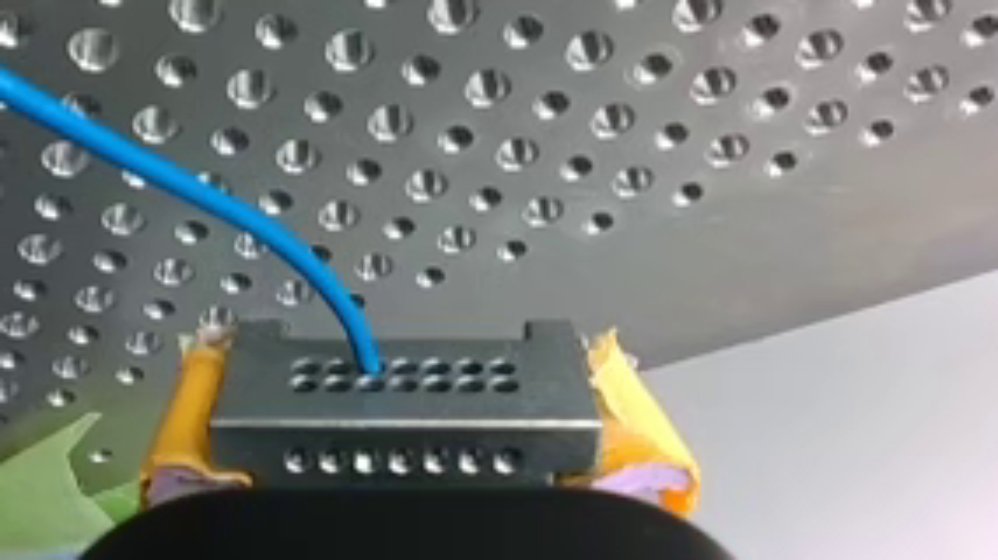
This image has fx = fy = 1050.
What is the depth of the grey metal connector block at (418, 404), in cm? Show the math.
Actual size ≈ 4.0 cm
Edges: (218, 404), (593, 404)
Size in the image = 593 − 218 = 375 px
Depth = focal length × actual size / size in the image = 1050 × 4.0 / 375 = 11.2 cm
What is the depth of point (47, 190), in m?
0.212
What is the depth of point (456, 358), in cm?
12.0
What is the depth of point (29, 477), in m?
0.291
